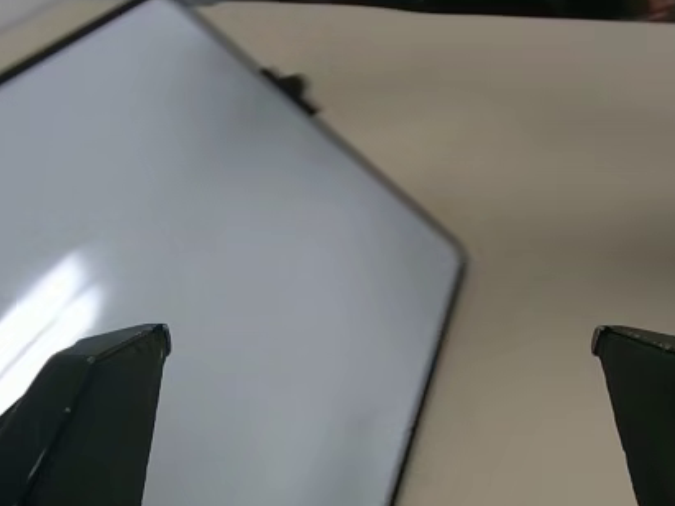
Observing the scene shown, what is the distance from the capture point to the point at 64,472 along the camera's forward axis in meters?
0.063

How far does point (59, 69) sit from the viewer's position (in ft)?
0.871

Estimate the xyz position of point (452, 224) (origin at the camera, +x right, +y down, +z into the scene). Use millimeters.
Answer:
(64, -16, 366)

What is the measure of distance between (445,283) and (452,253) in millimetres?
25

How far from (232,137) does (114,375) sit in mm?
234

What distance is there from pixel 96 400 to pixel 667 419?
0.232ft

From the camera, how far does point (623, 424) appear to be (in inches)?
3.74

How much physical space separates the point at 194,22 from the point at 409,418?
0.698 feet

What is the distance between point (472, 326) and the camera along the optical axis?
30.1 centimetres

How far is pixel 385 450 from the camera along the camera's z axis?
9.93 inches

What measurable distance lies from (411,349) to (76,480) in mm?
237

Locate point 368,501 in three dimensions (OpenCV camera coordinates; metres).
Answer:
(0.012, 0.093, 0.235)

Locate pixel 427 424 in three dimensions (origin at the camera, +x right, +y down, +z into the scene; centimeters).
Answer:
(3.6, 6.9, 25.5)

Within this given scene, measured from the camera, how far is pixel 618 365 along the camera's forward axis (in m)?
0.098

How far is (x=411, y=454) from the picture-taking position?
245 mm

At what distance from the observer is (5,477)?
0.059 m

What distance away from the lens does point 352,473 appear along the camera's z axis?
0.240 m
